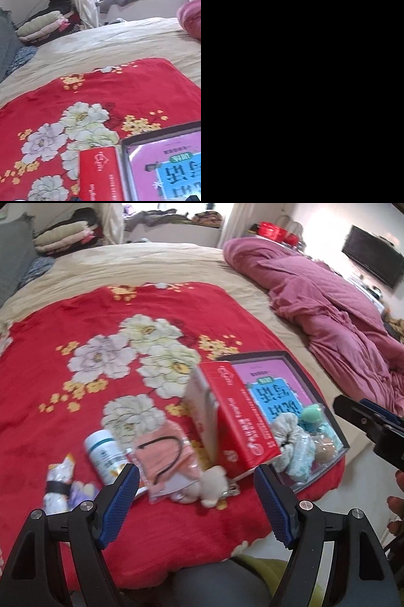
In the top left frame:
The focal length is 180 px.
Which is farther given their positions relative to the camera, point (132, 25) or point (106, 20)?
point (106, 20)

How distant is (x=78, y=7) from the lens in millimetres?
2310

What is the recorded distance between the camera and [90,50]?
1.11 m

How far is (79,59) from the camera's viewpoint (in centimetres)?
101.2

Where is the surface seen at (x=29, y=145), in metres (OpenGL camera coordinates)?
(-0.219, -0.121, -0.516)

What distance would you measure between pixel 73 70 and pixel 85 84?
23.5 centimetres

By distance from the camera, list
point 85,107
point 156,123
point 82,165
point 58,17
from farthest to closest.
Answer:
point 58,17
point 85,107
point 156,123
point 82,165

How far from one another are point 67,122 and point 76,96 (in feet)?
0.44

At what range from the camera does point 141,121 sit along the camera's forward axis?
458mm

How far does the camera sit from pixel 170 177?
300mm

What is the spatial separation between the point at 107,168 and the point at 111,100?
1.040 ft

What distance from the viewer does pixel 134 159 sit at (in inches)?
14.12

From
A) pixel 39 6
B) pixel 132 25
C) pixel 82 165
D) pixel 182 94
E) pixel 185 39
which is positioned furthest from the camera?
pixel 39 6

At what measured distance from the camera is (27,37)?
71.16 inches

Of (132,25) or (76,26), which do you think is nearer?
(132,25)

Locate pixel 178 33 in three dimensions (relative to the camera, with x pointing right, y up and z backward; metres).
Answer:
(0.481, 0.474, -1.087)

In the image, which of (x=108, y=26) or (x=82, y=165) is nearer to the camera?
(x=82, y=165)

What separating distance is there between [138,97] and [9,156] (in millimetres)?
436

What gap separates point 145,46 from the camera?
955mm

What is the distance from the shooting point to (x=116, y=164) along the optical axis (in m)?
0.28

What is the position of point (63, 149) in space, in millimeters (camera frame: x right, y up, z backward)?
(-97, -120, -451)

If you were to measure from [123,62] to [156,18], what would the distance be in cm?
109.7
